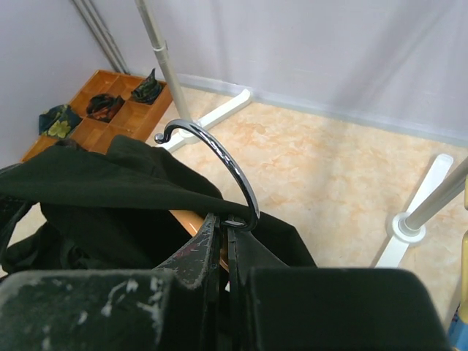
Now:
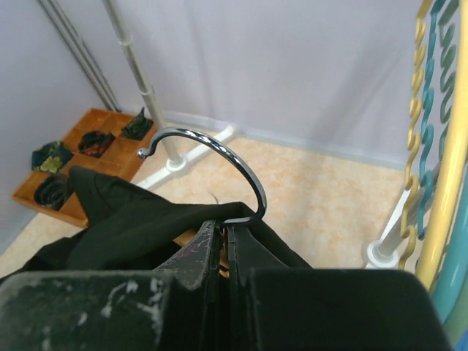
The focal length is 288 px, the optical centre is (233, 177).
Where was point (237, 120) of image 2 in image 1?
[254, 84]
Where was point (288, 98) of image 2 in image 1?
[311, 58]
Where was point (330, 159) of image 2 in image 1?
[353, 127]
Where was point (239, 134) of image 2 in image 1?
[256, 98]
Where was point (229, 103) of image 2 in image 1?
[245, 64]
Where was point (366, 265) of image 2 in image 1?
[390, 239]
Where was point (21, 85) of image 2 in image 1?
[23, 42]
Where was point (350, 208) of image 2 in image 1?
[374, 178]
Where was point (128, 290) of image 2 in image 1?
on the gripper
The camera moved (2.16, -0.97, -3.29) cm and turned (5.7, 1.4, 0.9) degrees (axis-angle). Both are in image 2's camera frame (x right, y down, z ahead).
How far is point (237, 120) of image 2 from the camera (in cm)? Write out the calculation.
Match in image 1: (254, 84)
Lens distortion: small
Corrected for the turn = (254, 84) rotated by (-5.7, -1.4, -0.9) degrees = (245, 115)
Disparity in x = 245 - 237 = 8 px, too small to triangulate
Depth ≈ 81.5 cm
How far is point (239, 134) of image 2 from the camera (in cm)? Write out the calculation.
Match in image 1: (256, 98)
Lens distortion: small
Corrected for the turn = (256, 98) rotated by (-5.7, -1.4, -0.9) degrees = (248, 128)
Disparity in x = 248 - 239 = 9 px, too small to triangulate
Depth ≈ 80.9 cm
